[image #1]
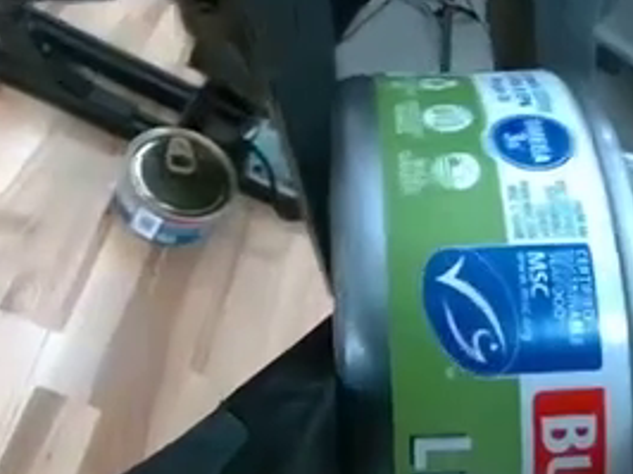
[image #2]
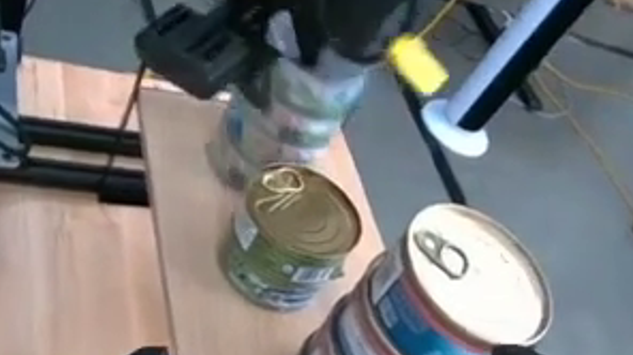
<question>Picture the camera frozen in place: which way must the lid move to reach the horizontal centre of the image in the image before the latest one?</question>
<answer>Right.</answer>
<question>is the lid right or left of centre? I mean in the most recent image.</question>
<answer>Right.</answer>
